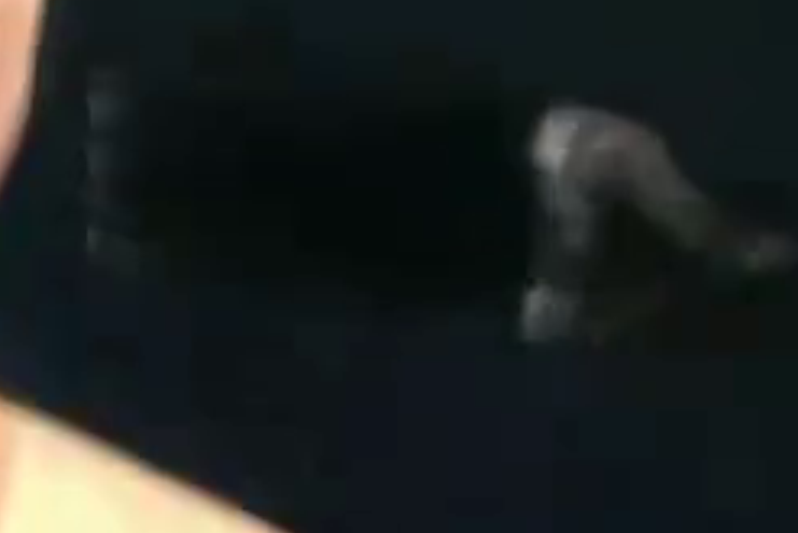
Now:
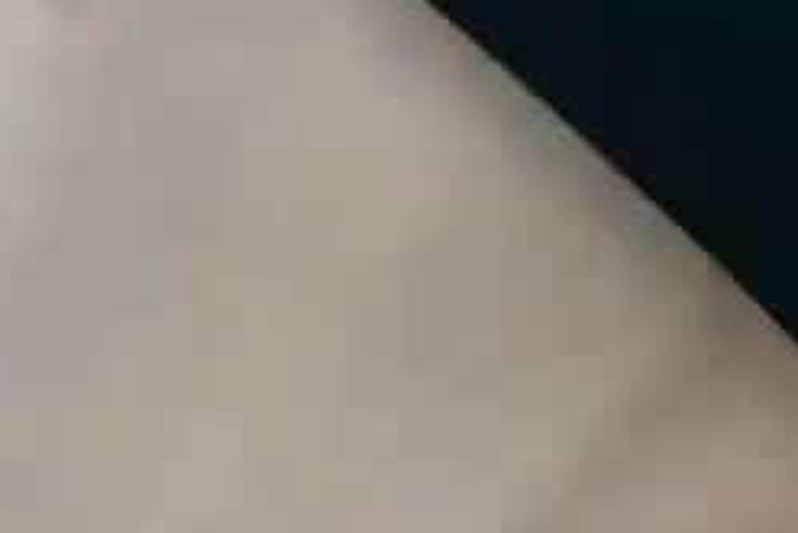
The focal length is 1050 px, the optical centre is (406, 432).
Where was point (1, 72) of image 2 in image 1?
out of view
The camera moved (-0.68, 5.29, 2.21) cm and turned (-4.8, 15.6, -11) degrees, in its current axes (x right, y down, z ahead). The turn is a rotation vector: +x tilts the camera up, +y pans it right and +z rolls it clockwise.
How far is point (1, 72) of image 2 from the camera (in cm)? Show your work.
Match in image 1: out of view, so can't triangulate
Depth ≈ 12.8 cm
